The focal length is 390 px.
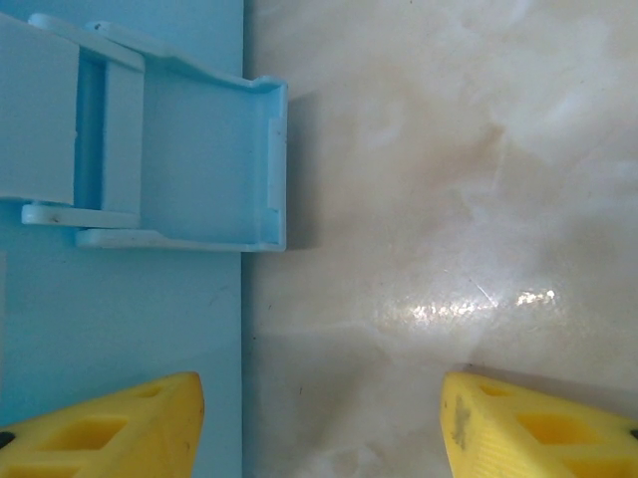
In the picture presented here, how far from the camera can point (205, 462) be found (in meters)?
0.11

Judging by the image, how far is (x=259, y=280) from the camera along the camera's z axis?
13.0cm

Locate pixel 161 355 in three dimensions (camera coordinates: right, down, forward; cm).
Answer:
(-3.9, 2.8, 9.7)

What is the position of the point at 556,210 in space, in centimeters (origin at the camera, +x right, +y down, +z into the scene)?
(5.0, -0.7, 8.3)

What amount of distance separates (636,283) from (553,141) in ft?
0.11

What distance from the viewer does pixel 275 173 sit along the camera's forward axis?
10.8cm

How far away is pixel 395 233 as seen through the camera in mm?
103

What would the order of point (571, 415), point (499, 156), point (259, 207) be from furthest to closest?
point (259, 207)
point (499, 156)
point (571, 415)

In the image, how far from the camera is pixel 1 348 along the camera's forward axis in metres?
0.07

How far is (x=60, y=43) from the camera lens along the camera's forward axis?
2.78 inches

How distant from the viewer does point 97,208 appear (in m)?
0.08

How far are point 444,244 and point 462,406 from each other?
0.04 meters

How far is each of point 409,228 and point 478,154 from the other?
0.02 m

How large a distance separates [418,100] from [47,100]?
0.267 feet

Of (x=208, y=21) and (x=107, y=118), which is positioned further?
(x=208, y=21)

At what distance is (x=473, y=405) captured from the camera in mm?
75

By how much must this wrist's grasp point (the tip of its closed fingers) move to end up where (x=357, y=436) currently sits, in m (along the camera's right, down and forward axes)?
(0.010, 0.018, 0.014)

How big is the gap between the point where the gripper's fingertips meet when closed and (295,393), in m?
0.03

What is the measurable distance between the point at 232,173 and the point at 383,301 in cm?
5.3

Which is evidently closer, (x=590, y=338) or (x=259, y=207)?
(x=590, y=338)

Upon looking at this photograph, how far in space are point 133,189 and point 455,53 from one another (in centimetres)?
8.2

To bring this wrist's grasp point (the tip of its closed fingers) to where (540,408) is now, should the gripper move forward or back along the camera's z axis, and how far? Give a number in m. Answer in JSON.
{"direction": "back", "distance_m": 0.022}

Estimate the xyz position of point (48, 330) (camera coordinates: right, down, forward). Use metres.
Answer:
(-0.054, 0.017, 0.078)

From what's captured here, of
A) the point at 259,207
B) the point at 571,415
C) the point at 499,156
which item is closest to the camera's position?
the point at 571,415

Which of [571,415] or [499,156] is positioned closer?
[571,415]

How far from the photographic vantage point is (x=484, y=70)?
9.2 cm

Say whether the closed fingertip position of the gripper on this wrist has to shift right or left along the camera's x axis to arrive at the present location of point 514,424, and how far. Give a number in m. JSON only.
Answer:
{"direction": "right", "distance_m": 0.032}
